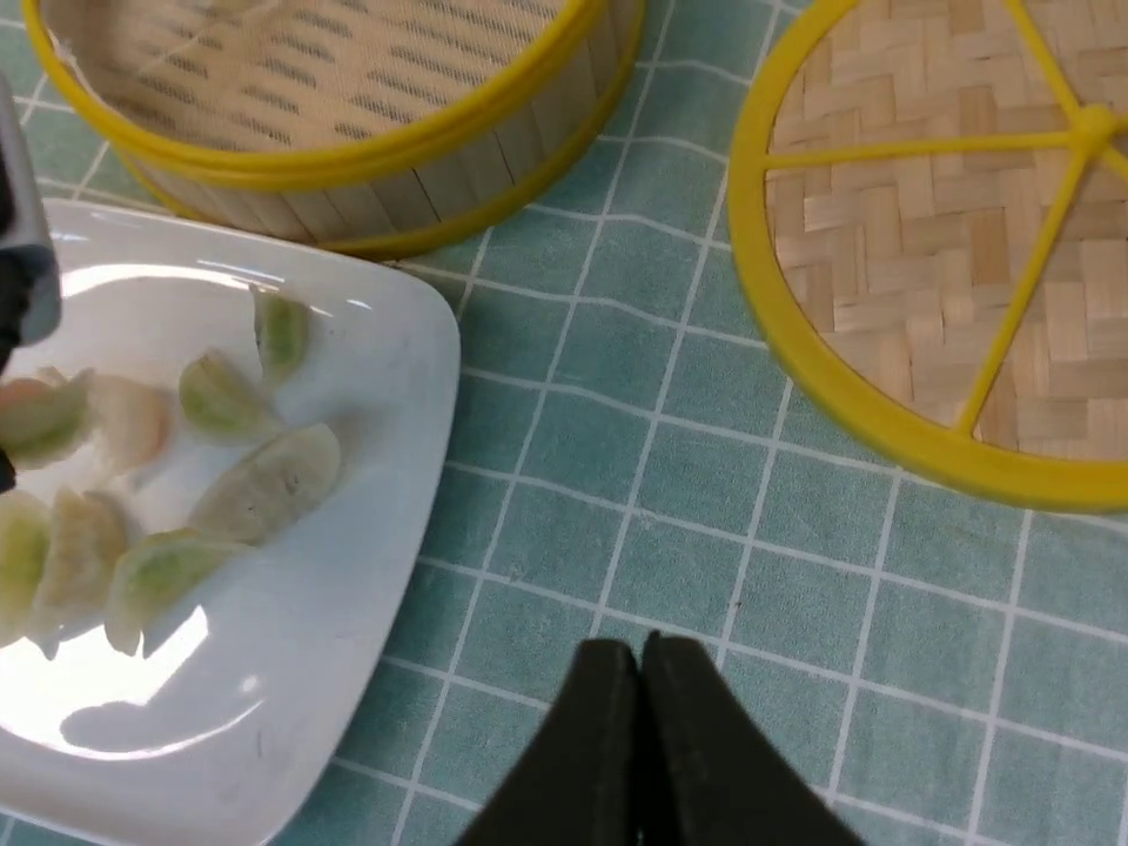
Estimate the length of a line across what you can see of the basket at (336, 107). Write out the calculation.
Real size ≈ 20.0 cm
Opposite edges: (98, 129), (599, 129)
Size in pixels = 599 − 98 = 501 px
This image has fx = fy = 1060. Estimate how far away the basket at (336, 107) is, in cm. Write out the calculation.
Depth = focal length × real size ÷ size in pixels = 1060 × 20.0 ÷ 501 = 42.3 cm
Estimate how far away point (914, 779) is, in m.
0.370
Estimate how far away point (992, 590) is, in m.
0.385
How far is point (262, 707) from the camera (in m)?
0.404
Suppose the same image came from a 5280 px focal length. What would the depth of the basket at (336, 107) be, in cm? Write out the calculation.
Depth = focal length × real size ÷ size in pixels = 5280 × 20.0 ÷ 501 = 210.8 cm
